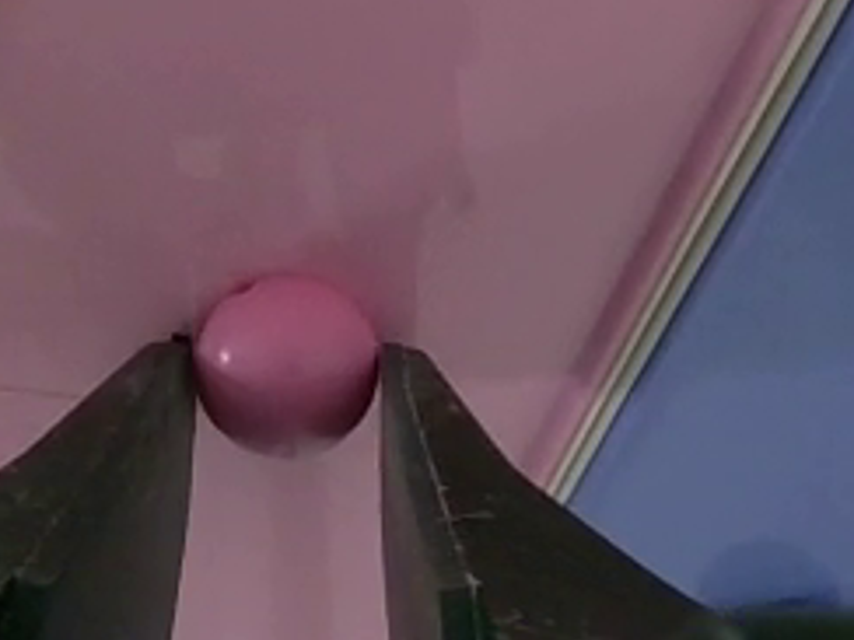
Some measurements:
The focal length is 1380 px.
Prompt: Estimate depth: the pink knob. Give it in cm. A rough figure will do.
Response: 13 centimeters

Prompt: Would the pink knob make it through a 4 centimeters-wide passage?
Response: yes

